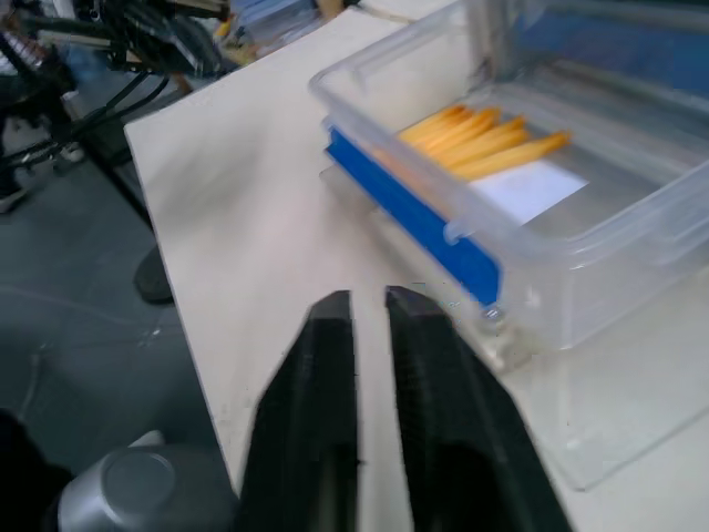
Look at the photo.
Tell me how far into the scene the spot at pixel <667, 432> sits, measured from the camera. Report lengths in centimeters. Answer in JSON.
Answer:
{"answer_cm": 15.4}
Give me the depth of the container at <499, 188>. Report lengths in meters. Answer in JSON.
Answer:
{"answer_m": 0.238}
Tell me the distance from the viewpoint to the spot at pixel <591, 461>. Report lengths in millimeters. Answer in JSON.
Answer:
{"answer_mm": 156}
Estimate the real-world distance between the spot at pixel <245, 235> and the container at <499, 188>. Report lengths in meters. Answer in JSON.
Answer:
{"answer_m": 0.187}
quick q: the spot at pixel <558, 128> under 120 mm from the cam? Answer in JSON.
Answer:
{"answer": false}
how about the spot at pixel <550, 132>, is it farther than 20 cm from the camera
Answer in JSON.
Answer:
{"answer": true}
